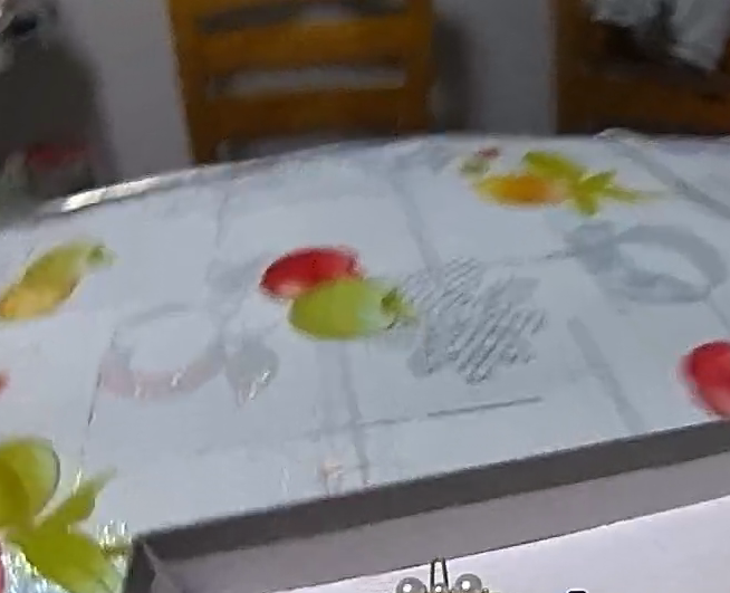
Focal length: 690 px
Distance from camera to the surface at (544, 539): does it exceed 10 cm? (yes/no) yes
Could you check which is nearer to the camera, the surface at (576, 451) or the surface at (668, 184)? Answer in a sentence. Of the surface at (576, 451) and the surface at (668, 184), the one in front from the camera's view is the surface at (576, 451).
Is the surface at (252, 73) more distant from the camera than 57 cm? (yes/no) yes
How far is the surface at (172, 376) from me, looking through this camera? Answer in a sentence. The surface at (172, 376) has a depth from the camera of 29.8 cm.
